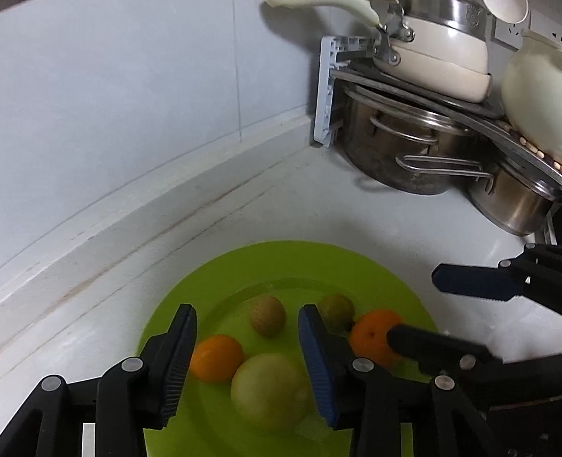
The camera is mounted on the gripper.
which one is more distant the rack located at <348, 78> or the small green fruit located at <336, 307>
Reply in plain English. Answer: It would be the rack.
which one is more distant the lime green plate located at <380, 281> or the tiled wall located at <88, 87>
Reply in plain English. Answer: It would be the lime green plate.
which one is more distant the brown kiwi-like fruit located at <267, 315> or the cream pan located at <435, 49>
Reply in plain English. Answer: It would be the cream pan.
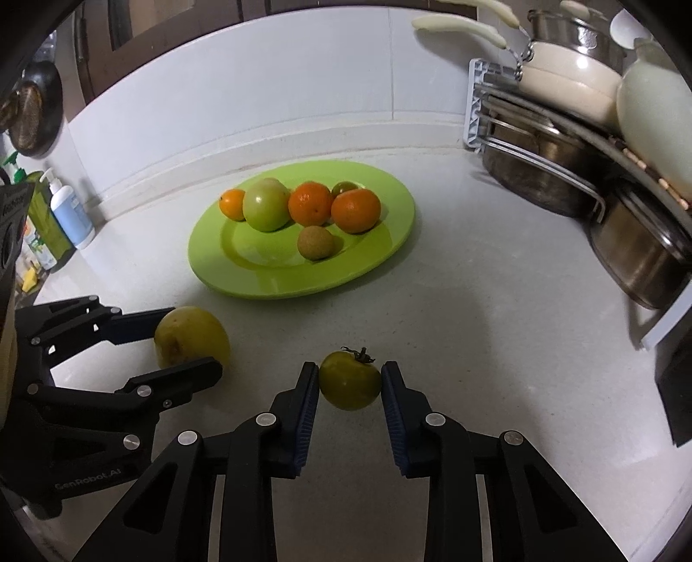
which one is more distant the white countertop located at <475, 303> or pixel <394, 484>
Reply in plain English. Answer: It would be the white countertop located at <475, 303>.
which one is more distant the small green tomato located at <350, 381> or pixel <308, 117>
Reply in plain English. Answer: It would be pixel <308, 117>.
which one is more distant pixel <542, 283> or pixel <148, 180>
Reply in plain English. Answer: It would be pixel <148, 180>.
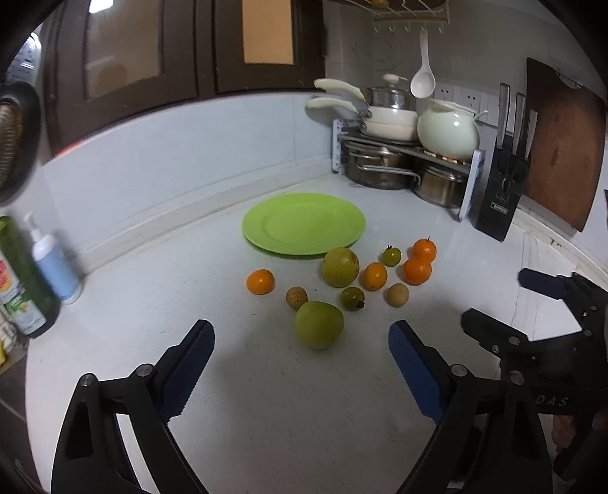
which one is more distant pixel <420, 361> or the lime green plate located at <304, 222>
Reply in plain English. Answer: It would be the lime green plate located at <304, 222>.
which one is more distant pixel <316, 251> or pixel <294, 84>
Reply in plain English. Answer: It would be pixel <294, 84>.
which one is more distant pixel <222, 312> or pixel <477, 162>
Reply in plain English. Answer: It would be pixel <477, 162>.
